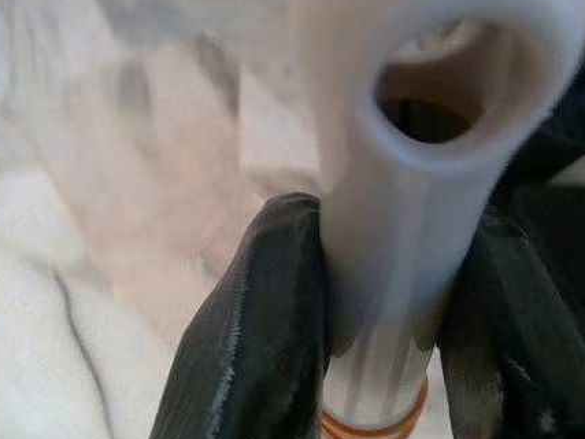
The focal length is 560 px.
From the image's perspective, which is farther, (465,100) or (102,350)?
(102,350)

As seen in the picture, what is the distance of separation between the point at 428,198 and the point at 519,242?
2.1cm

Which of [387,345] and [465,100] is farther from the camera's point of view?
[387,345]

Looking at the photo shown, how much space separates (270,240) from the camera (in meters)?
0.075

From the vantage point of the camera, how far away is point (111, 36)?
1.105 m

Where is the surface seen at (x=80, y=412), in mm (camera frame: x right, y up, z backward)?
(-287, -261, -805)

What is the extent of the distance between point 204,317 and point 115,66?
109.6 cm

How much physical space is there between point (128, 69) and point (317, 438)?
1101 mm

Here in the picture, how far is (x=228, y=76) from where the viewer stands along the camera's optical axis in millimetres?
1132

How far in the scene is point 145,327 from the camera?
2.842ft

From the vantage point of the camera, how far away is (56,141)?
0.963m

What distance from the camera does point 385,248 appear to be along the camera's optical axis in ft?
0.223

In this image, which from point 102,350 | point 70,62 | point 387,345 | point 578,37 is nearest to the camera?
point 578,37

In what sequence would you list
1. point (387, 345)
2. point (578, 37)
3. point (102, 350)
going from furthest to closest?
point (102, 350) > point (387, 345) > point (578, 37)

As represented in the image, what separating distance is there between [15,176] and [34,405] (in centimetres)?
35.4

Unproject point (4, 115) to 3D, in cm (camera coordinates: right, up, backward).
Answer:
(-47.9, 17.5, -96.3)

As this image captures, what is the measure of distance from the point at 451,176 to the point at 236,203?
3.080 feet

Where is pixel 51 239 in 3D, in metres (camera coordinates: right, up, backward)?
(-0.367, -0.029, -0.888)

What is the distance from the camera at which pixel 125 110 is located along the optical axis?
3.369 feet

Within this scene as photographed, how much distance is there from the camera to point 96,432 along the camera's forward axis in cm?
79.8

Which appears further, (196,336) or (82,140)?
(82,140)

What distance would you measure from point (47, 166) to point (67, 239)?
13.6 centimetres

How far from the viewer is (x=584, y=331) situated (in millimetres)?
61
